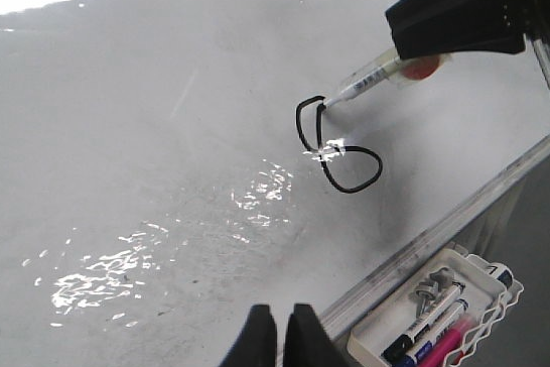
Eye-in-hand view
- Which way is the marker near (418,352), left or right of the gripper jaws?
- right
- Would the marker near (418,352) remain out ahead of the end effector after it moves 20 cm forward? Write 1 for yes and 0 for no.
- 1
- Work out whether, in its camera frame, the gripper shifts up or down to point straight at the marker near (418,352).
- down
